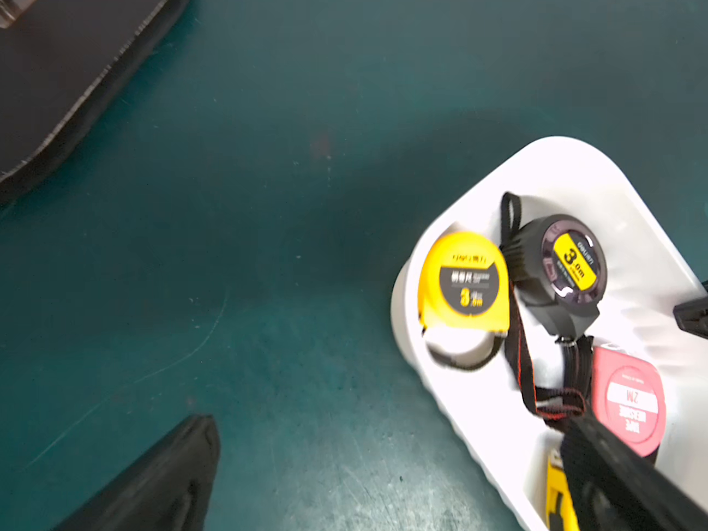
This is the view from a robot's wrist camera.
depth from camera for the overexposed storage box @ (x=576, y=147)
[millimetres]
About 201mm.

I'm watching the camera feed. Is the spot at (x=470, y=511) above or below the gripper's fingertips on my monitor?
The spot at (x=470, y=511) appears below the gripper's fingertips in the picture.

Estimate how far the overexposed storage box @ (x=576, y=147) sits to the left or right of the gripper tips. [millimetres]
I'd say 101mm to the right.

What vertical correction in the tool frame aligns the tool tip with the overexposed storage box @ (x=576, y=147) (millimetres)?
36mm up in the wrist view.

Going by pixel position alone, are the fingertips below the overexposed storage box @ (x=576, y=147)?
Yes.

